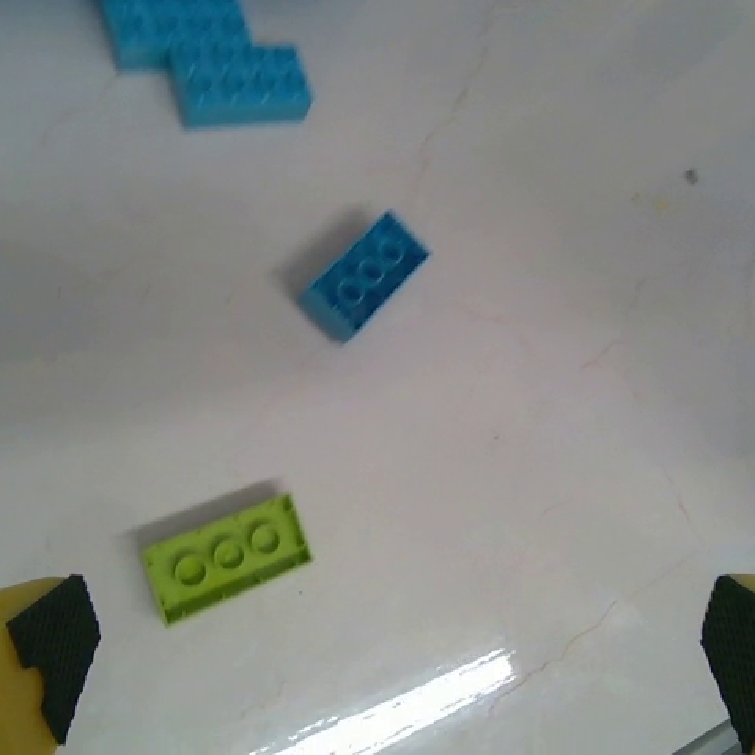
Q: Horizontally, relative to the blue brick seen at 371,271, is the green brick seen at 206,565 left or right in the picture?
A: Left.
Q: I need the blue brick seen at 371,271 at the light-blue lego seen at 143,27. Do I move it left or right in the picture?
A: Left.
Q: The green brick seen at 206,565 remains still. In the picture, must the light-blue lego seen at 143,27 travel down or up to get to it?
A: Down.
